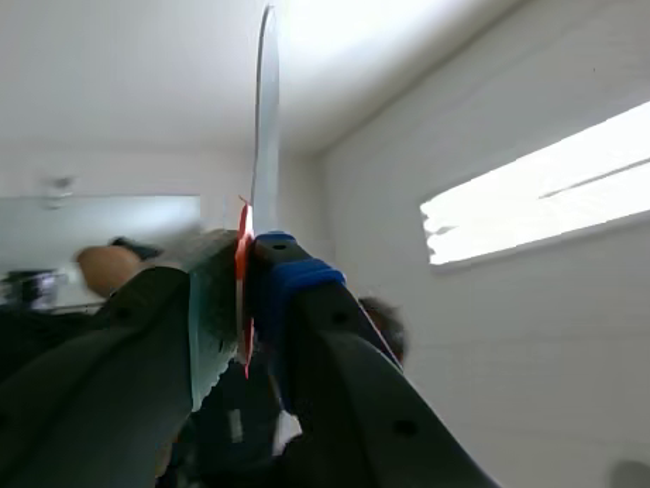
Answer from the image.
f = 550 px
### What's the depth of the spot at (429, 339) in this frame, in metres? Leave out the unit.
2.11

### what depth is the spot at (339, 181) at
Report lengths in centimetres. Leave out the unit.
262

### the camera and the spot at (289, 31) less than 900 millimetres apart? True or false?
false

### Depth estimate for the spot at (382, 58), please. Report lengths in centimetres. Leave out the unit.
186

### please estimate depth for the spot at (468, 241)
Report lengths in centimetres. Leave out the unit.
189

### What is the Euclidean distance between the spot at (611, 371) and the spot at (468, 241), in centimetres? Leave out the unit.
61

